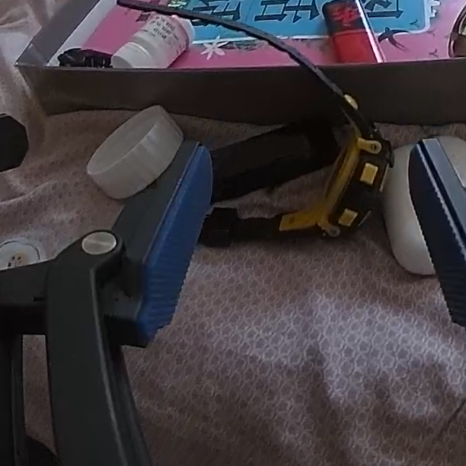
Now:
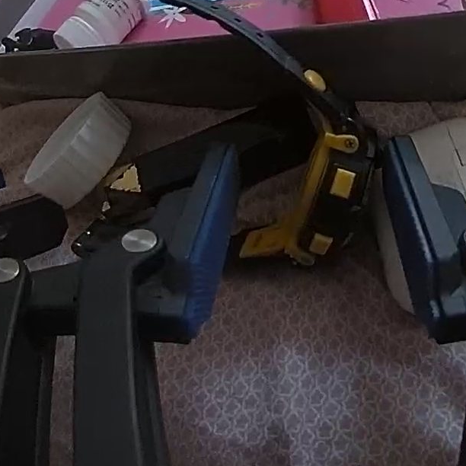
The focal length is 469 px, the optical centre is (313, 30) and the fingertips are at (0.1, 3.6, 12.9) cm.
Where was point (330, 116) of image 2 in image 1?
[361, 128]
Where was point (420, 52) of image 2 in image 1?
[416, 88]
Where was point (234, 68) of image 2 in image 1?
[274, 93]
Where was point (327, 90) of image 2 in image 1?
[358, 110]
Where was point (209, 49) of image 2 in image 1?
[252, 77]
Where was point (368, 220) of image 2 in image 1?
[379, 204]
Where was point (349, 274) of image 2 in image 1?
[361, 246]
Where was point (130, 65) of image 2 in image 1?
[180, 86]
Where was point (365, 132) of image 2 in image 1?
[383, 140]
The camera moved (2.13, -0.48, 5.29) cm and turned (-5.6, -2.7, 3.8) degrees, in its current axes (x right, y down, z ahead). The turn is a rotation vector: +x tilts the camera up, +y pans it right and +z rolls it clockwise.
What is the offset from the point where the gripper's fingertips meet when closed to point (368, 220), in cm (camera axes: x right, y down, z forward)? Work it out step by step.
Match in image 1: (379, 204)
Lens distortion: large, but it mostly cancels out here
Without the rotation = (379, 204) rotated by (5.6, 2.7, -3.8) degrees = (409, 149)
Disparity in y = 149 − 220 = -71 px
Pixels from centre = 149 − 30 = 119 px
Depth = (focal length × move down − pixels from centre × move ahead) / disparity = (469 × (-0.48) − 119 × 5.29) / (-71) = (-225.12 − 629.51) / (-71) = -854.63 / (-71) = 12.0 cm
Right of the camera ≈ 1.5 cm
Down from the camera ≈ 5.2 cm
Offset = (right, down, depth) − fingertips = (1.5, 5.2, 12.0) − (0.1, 3.6, 12.9) = (1.4, 1.6, -0.9) cm
Between the fingers? maybe
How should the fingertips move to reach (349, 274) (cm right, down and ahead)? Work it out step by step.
Match in image 1: (361, 246)
Lens distortion: large, but it mostly cancels out here
Without the rotation = (361, 246) rotated by (5.6, 2.7, -3.8) degrees = (393, 190)
Disparity in y = 190 − 274 = -84 px
Pixels from centre = 190 − 30 = 160 px
Depth = (focal length × move down − pixels from centre × move ahead) / disparity = (469 × (-0.48) − 160 × 5.29) / (-84) = (-225.12 − 846.4) / (-84) = -1071.52 / (-84) = 12.8 cm
Right of the camera ≈ 1.1 cm
Down from the camera ≈ 7.4 cm
Offset = (right, down, depth) − fingertips = (1.1, 7.4, 12.8) − (0.1, 3.6, 12.9) = (1.0, 3.8, -0.1) cm
Between the fingers? no
